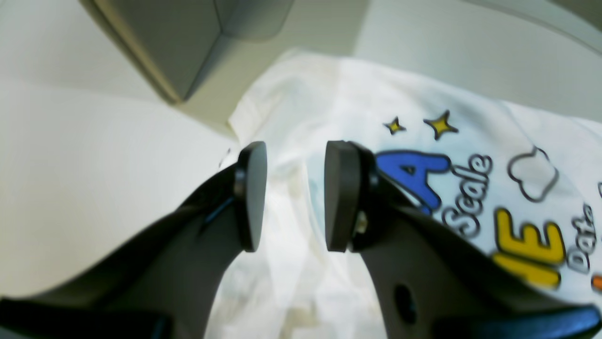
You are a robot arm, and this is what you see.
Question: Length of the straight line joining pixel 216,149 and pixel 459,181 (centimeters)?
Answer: 24.1 cm or so.

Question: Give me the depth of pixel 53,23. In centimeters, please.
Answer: 30.0 cm.

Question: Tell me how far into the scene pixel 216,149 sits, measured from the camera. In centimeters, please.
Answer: About 26.3 cm.

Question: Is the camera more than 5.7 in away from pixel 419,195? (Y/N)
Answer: Y

